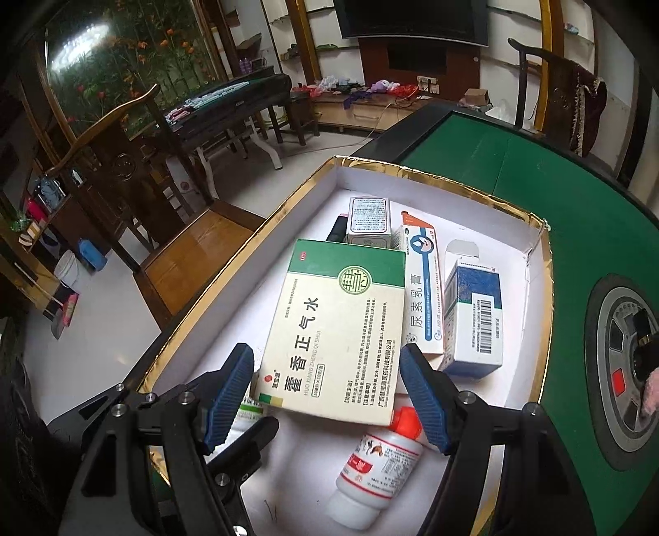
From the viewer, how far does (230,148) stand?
90.80 inches

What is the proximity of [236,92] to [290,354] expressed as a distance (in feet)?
5.120

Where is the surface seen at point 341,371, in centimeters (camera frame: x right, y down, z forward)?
(0.8, 4.6, 12.3)

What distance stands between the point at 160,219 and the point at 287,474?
2.819 ft

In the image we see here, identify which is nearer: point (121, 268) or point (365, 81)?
point (121, 268)

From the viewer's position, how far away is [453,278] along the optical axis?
0.166 m

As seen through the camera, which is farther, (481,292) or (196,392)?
(481,292)

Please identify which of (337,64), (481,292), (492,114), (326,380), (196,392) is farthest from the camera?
(337,64)

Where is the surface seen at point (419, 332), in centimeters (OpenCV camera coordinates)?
(6.2, 3.4, 15.8)

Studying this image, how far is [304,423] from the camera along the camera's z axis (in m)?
0.150

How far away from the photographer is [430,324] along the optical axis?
0.159 metres

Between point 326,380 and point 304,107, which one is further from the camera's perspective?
point 304,107

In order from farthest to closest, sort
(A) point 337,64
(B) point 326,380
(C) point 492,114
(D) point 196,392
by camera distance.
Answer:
(A) point 337,64
(C) point 492,114
(B) point 326,380
(D) point 196,392

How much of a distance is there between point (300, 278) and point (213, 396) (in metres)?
0.085

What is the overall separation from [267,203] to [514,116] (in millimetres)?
1875

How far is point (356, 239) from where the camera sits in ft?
0.634

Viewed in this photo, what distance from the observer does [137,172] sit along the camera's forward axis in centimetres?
59.0

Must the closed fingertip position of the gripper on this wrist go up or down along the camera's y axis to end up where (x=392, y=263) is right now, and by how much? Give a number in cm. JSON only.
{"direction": "up", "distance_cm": 4.7}

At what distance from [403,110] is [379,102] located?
0.761 ft

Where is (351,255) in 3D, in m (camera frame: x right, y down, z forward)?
(0.016, -0.015, 0.156)

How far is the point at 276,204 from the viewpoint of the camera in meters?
1.555

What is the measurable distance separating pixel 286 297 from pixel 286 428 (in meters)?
0.091

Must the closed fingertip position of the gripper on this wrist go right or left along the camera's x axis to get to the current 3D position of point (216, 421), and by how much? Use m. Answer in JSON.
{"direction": "left", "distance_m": 0.038}

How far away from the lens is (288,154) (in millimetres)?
1968

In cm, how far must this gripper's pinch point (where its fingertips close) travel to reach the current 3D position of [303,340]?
1.4

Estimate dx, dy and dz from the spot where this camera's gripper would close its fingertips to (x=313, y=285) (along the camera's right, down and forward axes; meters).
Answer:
(-0.008, -0.034, 0.016)

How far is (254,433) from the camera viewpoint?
0.362ft
